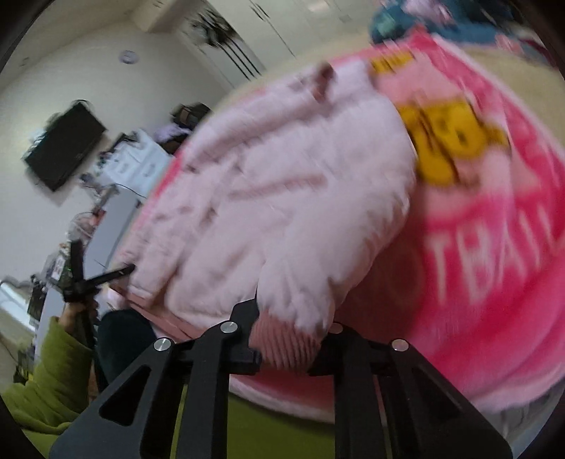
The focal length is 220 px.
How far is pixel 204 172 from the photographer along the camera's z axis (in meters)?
0.47

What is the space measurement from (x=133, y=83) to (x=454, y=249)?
2.97m

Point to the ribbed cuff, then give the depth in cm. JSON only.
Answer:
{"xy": [283, 346], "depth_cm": 7.0}

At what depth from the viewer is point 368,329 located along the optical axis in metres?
0.13

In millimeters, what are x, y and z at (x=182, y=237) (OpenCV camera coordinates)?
(-157, 9, 321)

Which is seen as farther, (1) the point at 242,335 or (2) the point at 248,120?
(2) the point at 248,120

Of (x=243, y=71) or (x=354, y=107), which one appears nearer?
(x=354, y=107)

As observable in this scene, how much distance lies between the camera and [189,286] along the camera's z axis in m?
0.23

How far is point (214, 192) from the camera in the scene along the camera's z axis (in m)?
0.35

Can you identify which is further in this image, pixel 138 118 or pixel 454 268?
pixel 138 118

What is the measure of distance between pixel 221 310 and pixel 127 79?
2869 millimetres

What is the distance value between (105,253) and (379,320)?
1.62 metres

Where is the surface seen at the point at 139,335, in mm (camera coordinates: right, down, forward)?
(-239, 176, 279)

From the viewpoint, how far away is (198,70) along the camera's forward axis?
253.5cm

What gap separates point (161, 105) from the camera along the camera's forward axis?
202.0 cm

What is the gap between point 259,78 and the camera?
1280 millimetres

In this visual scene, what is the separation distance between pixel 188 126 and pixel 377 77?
2230mm

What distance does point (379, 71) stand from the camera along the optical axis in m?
0.38
